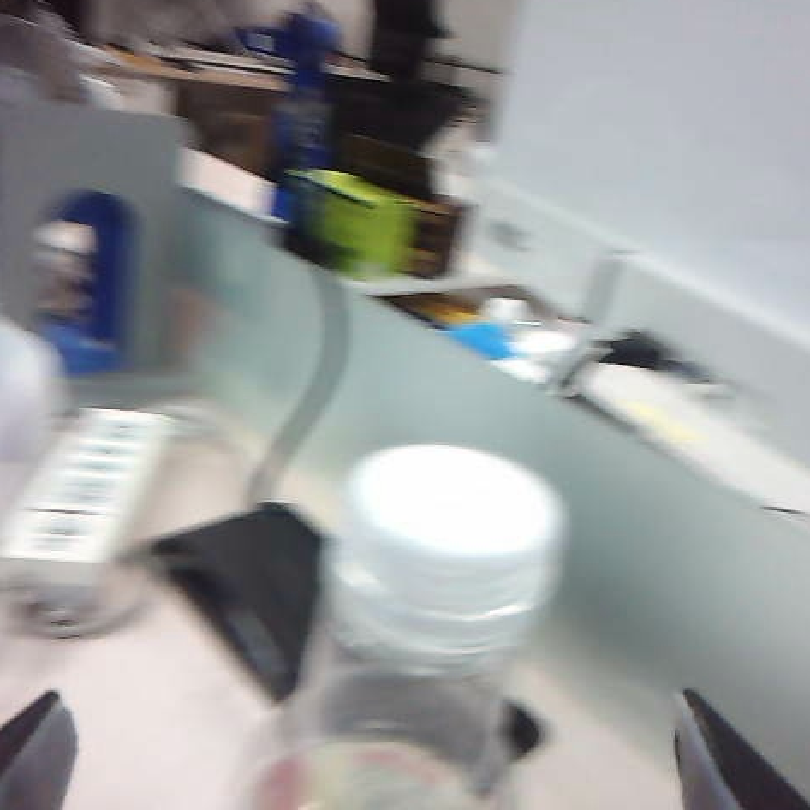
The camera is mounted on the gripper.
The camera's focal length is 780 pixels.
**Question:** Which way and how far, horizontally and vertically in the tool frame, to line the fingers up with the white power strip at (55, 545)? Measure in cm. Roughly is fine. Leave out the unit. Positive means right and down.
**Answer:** [-21, 21]

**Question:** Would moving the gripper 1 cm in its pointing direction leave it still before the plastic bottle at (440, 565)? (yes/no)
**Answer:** Yes.

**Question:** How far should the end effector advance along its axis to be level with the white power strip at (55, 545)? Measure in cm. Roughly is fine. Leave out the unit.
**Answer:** 25

